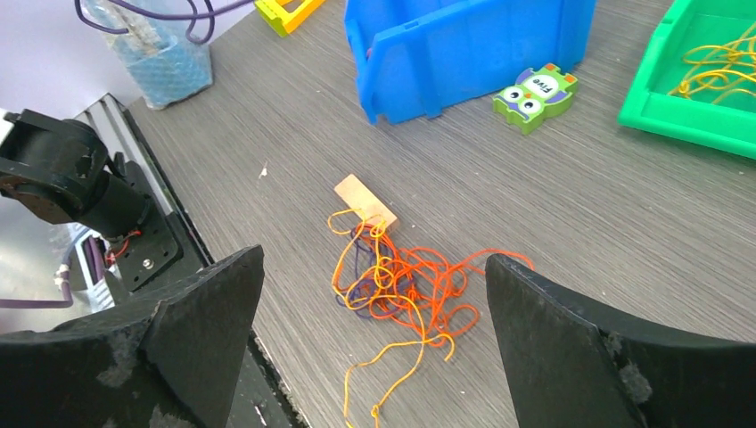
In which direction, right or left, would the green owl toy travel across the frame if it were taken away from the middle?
right

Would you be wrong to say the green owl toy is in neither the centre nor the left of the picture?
no

